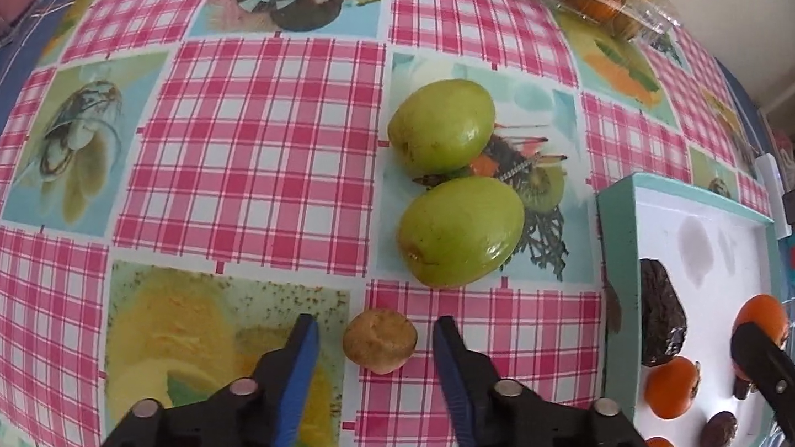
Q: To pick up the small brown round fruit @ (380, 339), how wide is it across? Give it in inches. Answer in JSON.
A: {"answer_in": 1.0}
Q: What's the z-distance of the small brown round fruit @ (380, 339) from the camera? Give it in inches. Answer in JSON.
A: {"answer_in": 4.4}
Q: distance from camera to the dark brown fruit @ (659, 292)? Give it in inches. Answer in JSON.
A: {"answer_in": 4.8}
